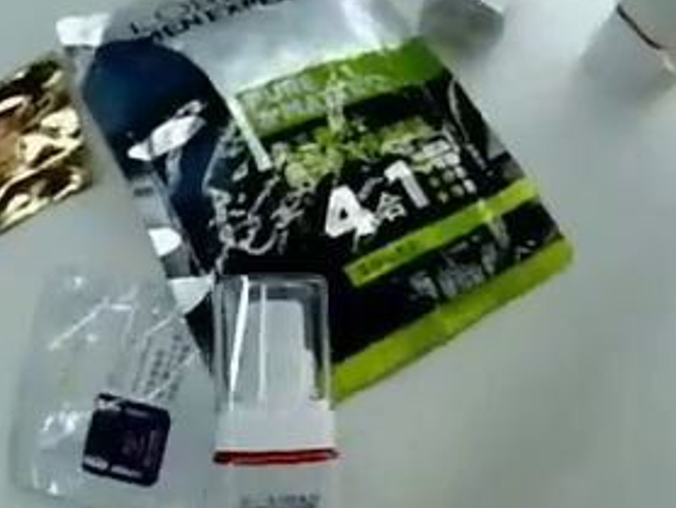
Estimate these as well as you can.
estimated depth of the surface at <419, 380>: 14 centimeters.
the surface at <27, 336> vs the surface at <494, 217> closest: The surface at <27, 336>.
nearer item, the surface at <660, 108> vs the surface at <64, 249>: The surface at <64, 249>.
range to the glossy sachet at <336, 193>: 15 centimeters.
